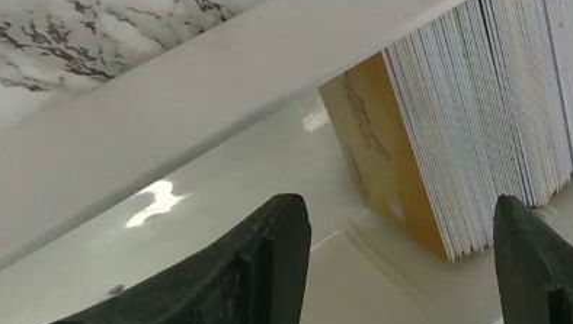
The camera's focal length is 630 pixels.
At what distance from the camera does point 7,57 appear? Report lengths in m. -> about 0.190 meters
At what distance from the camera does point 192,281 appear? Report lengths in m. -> about 0.098 meters
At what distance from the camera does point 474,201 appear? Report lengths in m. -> about 0.197 meters
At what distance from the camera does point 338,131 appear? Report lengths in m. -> about 0.225 meters
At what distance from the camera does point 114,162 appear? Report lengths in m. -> about 0.147 meters
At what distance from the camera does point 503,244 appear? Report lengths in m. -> about 0.122 meters
